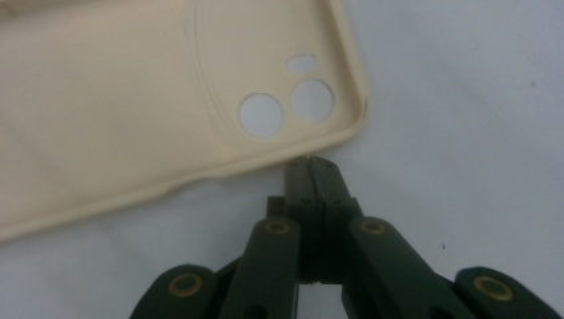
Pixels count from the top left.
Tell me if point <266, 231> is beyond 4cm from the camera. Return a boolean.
true
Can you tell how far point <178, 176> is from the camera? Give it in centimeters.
11.3cm
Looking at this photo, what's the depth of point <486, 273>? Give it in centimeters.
5.8cm
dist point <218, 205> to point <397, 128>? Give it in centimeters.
7.9cm
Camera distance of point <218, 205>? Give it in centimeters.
11.3cm
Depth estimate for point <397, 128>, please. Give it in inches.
4.7in
